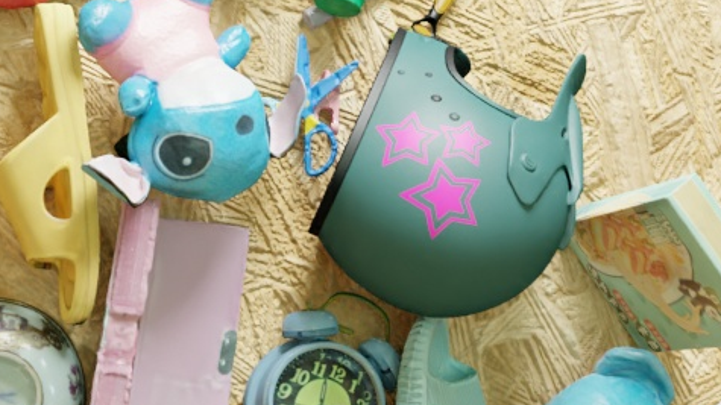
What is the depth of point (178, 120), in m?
1.161
